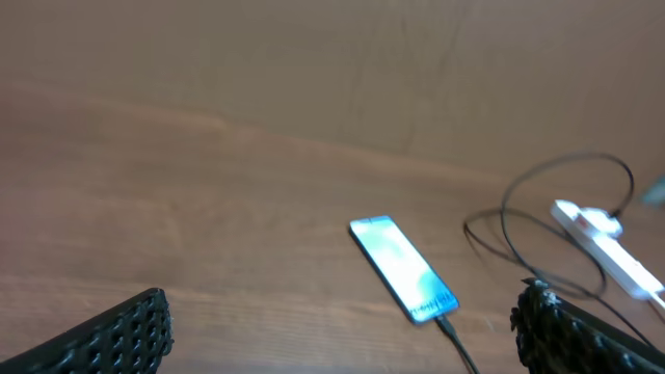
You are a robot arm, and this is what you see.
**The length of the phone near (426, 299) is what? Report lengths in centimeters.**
About 15.7 cm.

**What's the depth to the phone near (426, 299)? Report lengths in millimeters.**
About 395 mm.

